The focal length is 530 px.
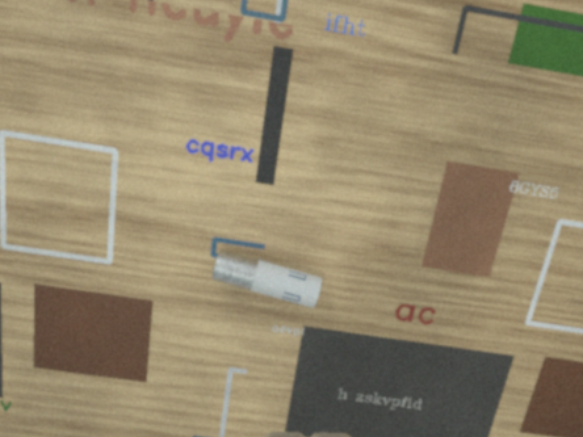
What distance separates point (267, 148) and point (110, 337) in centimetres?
17.5

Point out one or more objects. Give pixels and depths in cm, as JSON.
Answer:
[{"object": "battery", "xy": [267, 278], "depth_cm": 33.8}]

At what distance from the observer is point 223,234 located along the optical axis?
352mm

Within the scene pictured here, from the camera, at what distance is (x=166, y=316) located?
36.8 centimetres

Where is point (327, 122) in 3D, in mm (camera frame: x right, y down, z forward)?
(23, -60, 332)

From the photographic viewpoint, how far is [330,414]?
0.39m

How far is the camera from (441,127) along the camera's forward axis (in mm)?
332

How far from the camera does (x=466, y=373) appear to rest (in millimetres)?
376

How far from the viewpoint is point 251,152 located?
0.34 m

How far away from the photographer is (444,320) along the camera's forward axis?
36.5 cm

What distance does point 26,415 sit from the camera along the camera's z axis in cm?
39.0

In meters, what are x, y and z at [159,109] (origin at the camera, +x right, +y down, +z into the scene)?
(-0.081, -0.067, 0.332)
